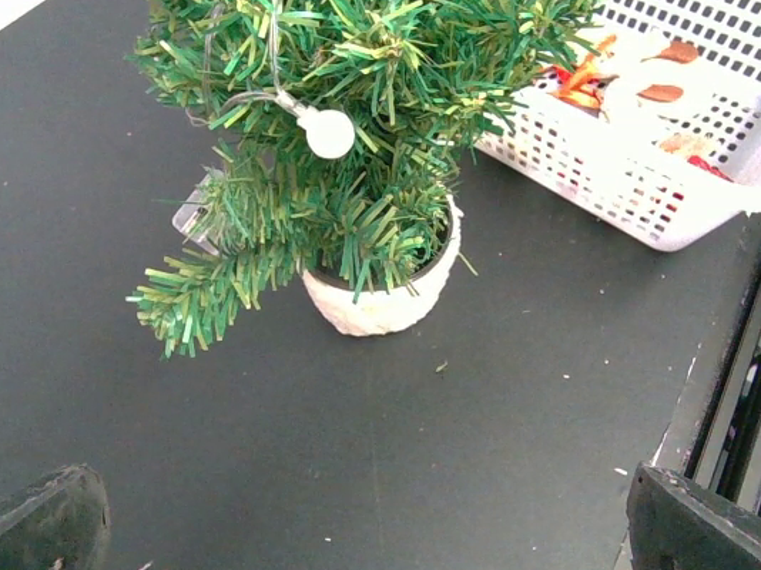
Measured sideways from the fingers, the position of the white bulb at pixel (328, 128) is 1.4 centimeters left.
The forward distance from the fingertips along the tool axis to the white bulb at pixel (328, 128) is 11.3 centimeters.
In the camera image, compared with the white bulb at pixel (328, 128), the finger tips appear lower.
